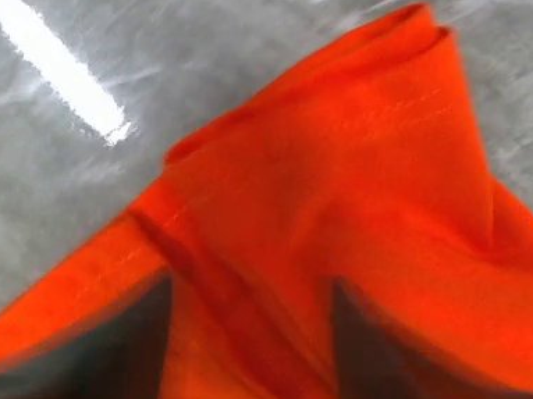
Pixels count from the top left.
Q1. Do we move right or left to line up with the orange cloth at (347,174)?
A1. Right.

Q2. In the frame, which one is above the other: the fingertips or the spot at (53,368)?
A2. The fingertips.

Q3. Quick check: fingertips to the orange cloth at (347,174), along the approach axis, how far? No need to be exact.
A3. Approximately 39mm.

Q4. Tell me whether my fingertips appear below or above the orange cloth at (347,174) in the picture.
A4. Below.

